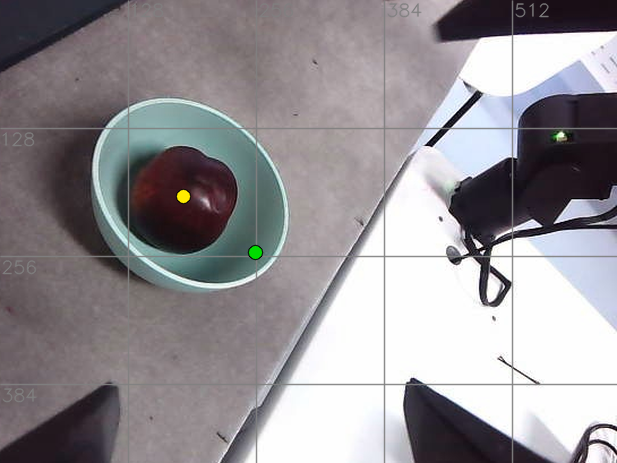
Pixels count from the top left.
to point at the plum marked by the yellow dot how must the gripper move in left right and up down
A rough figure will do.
Left: 5 cm; up: 1 cm
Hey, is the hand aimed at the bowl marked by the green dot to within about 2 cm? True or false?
False
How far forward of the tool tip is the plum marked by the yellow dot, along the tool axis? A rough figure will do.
Around 18 cm
